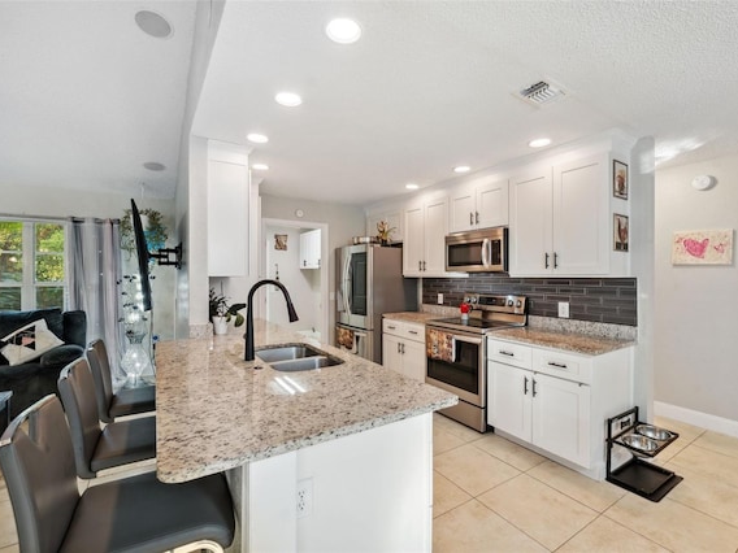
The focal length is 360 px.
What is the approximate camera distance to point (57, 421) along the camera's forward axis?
1166 millimetres

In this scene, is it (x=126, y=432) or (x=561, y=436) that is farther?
(x=561, y=436)

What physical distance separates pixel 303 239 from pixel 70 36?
4215mm

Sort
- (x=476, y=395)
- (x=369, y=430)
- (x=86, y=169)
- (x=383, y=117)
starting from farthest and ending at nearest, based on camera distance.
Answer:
(x=86, y=169) → (x=476, y=395) → (x=383, y=117) → (x=369, y=430)

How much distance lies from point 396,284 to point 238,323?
2110 mm

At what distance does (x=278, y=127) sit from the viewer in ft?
8.14

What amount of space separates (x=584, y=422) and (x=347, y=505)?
74.0 inches

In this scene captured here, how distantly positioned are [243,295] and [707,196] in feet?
14.4

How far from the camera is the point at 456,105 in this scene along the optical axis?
2.10 meters

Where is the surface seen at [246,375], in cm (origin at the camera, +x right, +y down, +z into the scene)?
(-55, 45, 166)

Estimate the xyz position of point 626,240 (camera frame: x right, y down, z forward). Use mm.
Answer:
(1926, -266, 2608)

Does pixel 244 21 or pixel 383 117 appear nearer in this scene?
pixel 244 21

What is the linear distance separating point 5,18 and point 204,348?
2.01 m

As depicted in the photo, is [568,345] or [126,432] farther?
[568,345]

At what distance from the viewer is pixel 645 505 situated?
81.3 inches

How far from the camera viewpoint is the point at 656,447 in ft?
7.46

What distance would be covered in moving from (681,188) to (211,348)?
4.14 m

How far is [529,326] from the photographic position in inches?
131

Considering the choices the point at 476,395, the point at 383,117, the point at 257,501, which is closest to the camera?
the point at 257,501

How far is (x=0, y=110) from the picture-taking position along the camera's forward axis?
9.11ft

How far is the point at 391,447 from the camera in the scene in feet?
4.19

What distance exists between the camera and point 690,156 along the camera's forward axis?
2914mm

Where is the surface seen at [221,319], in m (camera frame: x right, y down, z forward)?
(-1.12, 0.33, 2.80)
